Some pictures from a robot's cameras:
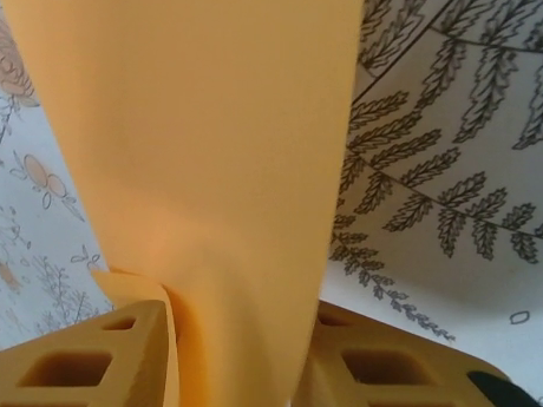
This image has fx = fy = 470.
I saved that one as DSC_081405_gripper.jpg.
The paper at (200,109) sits 4.3 cm from the gripper's fingertips.
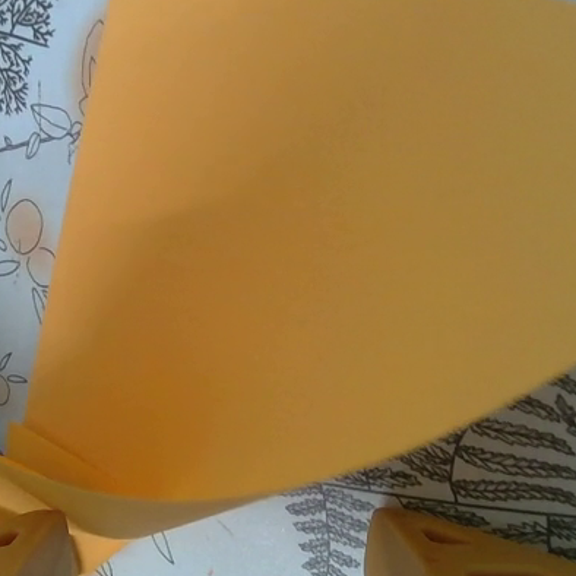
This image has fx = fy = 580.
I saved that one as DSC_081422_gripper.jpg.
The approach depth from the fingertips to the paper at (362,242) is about 1.0 cm.
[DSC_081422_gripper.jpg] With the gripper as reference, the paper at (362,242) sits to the right.
